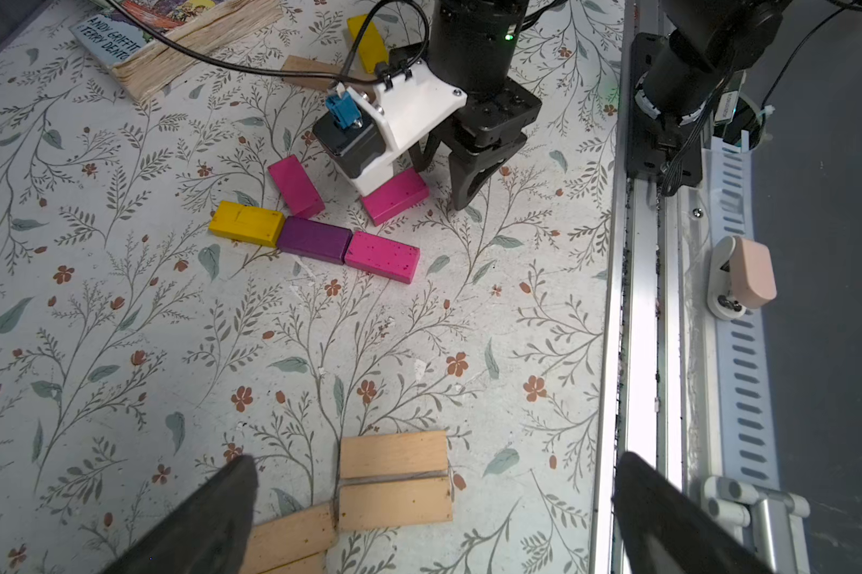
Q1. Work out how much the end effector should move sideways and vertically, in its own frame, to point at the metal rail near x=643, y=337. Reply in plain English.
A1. The in-plane displacement from the gripper axis to the metal rail near x=643, y=337 amounts to 17.7 centimeters to the right and 9.8 centimeters down.

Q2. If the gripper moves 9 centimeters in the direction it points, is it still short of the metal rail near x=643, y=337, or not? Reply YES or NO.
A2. YES.

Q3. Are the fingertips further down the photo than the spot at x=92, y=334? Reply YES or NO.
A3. YES.

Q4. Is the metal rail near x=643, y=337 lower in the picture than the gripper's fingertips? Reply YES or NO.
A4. NO.

